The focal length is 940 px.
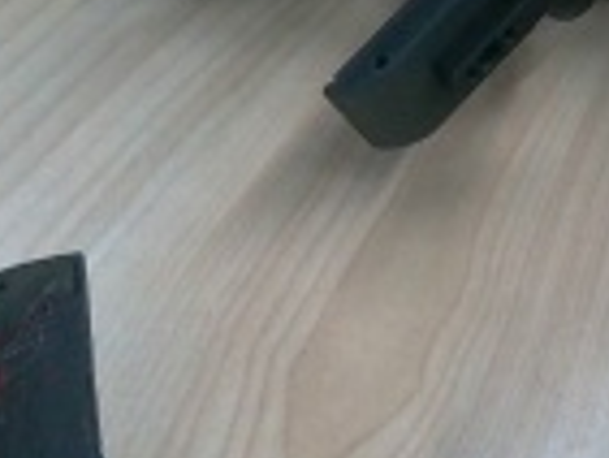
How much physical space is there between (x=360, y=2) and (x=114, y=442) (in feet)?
0.49

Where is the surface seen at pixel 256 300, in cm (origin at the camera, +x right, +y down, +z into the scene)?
(-0.9, 1.4, 18.1)

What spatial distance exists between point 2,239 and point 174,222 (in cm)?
3.3

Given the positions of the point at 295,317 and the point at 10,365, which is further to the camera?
the point at 295,317

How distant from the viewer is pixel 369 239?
0.20m

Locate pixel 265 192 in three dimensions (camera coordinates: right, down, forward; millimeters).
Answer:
(-8, -8, 202)

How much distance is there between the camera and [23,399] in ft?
0.27

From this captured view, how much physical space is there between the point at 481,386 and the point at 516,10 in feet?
0.23

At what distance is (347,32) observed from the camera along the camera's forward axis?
24.8 cm

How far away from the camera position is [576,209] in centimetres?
21.6

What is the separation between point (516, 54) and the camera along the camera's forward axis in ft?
0.84

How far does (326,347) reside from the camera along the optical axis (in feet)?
0.58

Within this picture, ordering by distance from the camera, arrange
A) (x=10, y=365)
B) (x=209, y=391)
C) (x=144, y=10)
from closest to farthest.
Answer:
(x=10, y=365) < (x=209, y=391) < (x=144, y=10)

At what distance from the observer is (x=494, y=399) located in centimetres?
17.4

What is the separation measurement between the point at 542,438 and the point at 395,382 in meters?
0.03

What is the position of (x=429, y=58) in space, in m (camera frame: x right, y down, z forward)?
(0.023, -0.031, 0.174)

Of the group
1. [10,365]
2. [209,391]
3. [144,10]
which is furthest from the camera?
[144,10]

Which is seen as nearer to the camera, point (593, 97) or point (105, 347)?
point (105, 347)

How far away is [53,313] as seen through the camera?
0.09 m

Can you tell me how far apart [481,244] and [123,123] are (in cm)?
8.2

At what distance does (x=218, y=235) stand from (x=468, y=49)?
61mm

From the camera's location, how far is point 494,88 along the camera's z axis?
0.24 metres

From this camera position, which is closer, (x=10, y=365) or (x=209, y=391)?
(x=10, y=365)
